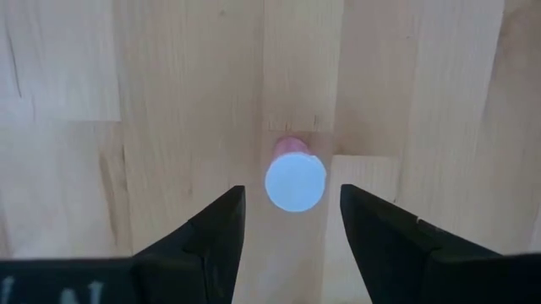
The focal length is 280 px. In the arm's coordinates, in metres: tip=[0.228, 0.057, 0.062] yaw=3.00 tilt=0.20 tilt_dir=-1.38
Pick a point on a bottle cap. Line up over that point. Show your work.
Bottle cap: at (295, 182)
Going straight down, the gripper lands at: (294, 187)
Error right in the image ≈ 0.000 m
Error up in the image ≈ 0.002 m
Image right, in the arm's axes = (cos(yaw), sin(yaw)) = (cos(3.00), sin(3.00)) = (-0.990, 0.141)
Image up, in the arm's axes = (-sin(yaw), cos(yaw)) = (-0.141, -0.990)
Move = error right * image right + error up * image up = 0.000 * (-0.990, 0.141) + 0.002 * (-0.141, -0.990) = (0.000, -0.002) m
New position = tip + move = (0.228, 0.057) + (0.000, -0.002) = (0.228, 0.055) m
Length of the move = sqrt(0.000^2 + (-0.002)^2) = 0.002 m
Lined up to begin with (within 0.02 m)? 0.002 < 0.02, so yes
